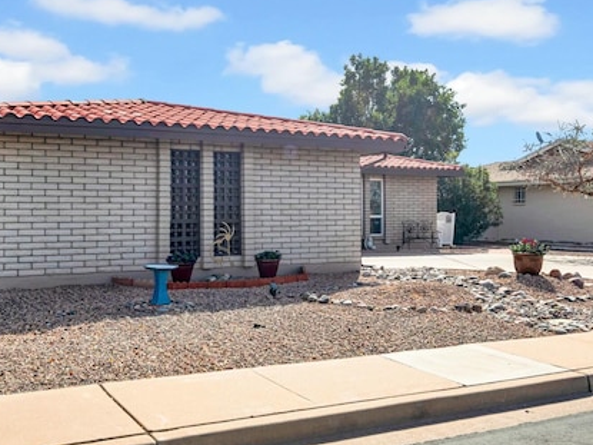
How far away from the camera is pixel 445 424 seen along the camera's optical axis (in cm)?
566

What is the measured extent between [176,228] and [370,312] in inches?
165

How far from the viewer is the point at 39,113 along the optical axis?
34.5ft

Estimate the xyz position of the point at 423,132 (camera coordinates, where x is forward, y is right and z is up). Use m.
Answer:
(42.43, 7.60, 5.38)

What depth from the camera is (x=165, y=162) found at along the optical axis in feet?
39.5

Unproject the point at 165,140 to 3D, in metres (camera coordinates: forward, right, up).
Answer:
(12.04, -2.26, 1.40)

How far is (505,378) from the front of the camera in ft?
21.5

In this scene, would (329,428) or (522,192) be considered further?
(522,192)

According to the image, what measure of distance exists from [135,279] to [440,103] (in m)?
34.1

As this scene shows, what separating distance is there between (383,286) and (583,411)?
6.02 meters

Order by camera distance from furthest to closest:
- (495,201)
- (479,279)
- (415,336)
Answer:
(495,201)
(479,279)
(415,336)

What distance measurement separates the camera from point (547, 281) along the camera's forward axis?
12958 mm

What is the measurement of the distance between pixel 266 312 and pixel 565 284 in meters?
6.37

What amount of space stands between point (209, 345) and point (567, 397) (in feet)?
11.9

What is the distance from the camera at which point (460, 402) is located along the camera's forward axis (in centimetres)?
595

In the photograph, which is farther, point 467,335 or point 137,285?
point 137,285

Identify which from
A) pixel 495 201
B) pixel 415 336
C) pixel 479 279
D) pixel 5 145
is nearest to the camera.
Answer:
pixel 415 336

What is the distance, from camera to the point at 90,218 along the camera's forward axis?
448 inches

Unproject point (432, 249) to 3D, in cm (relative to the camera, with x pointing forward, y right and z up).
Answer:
(2384, 457, -92)

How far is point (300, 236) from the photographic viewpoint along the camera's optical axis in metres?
13.5

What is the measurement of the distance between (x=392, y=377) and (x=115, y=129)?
653cm

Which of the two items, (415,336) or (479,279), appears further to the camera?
(479,279)

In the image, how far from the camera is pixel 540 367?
23.1 ft
